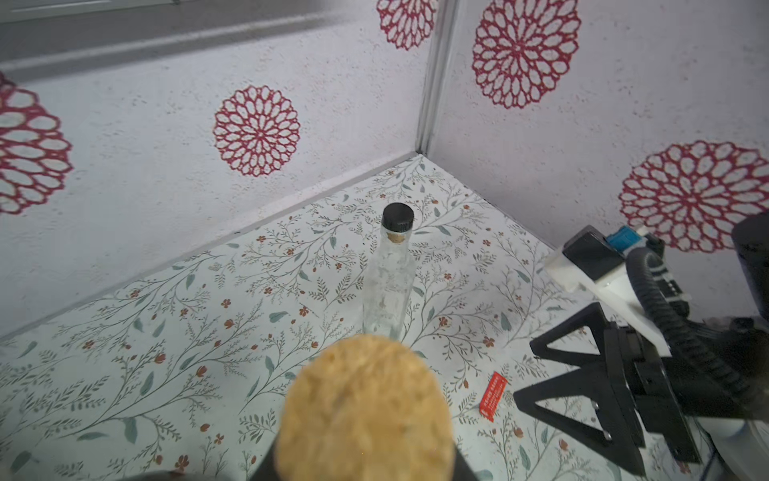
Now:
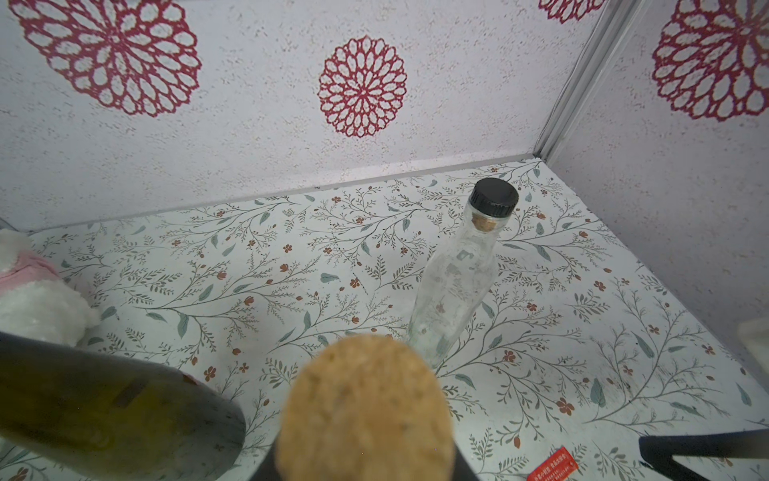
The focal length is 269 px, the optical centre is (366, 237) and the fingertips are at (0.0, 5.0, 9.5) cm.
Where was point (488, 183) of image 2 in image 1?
[390, 209]
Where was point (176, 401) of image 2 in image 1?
out of view
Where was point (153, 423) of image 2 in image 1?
out of view
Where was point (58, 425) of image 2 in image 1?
out of view
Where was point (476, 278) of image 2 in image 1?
[403, 272]
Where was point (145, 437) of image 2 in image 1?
out of view
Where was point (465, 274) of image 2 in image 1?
[394, 272]
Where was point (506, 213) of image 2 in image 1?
[409, 227]
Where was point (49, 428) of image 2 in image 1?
out of view
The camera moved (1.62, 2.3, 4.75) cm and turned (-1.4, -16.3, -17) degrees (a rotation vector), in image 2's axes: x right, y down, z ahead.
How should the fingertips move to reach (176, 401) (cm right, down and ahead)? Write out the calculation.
Match in image 1: out of view, so can't triangulate
Estimated depth: about 20.9 cm
Right of the camera: about -14.7 cm
Down from the camera: about 11.9 cm
From the fingertips = (right, down, depth) - fingertips = (-14.7, 11.9, 20.9) - (0.0, 5.0, 9.5) = (-14.7, 6.9, 11.4) cm
If I closed now, would that point be between the fingertips? no
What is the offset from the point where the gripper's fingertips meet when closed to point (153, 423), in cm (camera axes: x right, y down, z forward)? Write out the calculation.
Match in image 1: out of view, so can't triangulate
Estimated depth: about 19.1 cm
Right of the camera: about -15.1 cm
Down from the camera: about 12.4 cm
From the fingertips = (right, down, depth) - fingertips = (-15.1, 12.4, 19.1) - (0.0, 5.0, 9.5) = (-15.1, 7.4, 9.6) cm
If I closed now, would that point be between the fingertips? no
